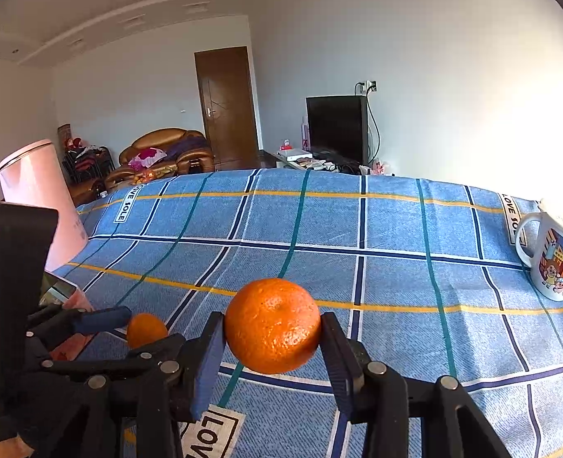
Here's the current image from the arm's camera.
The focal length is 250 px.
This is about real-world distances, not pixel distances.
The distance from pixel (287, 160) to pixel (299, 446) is 207.5 cm.
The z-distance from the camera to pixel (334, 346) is 8.8 cm.
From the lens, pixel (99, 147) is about 319.1 cm away.
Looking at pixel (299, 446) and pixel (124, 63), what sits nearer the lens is pixel (299, 446).
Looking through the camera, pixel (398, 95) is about 119.7 cm away.
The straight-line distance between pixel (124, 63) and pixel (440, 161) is 450.7 cm.
